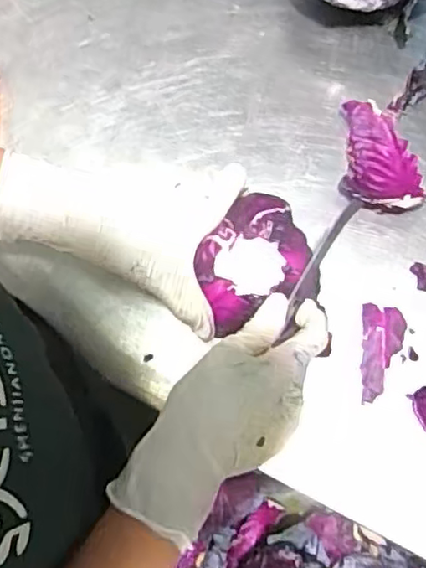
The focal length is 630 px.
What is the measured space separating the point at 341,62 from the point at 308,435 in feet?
1.076

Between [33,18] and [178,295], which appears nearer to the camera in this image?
[178,295]

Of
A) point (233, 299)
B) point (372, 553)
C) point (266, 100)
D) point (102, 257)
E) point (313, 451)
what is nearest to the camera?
point (102, 257)

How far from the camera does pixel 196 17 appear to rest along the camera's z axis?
0.578 meters

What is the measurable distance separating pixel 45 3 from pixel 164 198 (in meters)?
0.322

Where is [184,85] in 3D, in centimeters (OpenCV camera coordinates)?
(-2.6, -18.2, 56.1)

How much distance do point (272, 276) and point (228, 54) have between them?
25.9 cm

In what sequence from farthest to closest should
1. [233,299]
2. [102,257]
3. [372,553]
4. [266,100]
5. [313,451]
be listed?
1. [372,553]
2. [266,100]
3. [313,451]
4. [233,299]
5. [102,257]

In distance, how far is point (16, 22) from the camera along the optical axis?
0.588 metres

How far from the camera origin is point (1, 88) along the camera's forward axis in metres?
0.570

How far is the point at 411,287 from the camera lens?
506 millimetres

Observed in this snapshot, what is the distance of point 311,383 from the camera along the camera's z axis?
0.495 meters

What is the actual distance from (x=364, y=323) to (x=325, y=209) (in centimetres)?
10.1

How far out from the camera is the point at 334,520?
776 mm

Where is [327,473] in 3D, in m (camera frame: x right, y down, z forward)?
(0.086, 0.140, 0.480)

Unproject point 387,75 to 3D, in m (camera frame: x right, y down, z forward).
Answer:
(0.160, -0.190, 0.552)

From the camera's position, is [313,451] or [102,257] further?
[313,451]

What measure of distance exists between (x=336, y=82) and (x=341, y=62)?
2.4 centimetres

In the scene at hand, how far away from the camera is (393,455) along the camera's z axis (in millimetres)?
479

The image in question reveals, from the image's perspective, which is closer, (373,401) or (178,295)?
(178,295)

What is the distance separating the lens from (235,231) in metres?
0.409

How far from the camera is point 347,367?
49.4 cm

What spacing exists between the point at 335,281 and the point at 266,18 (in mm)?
262
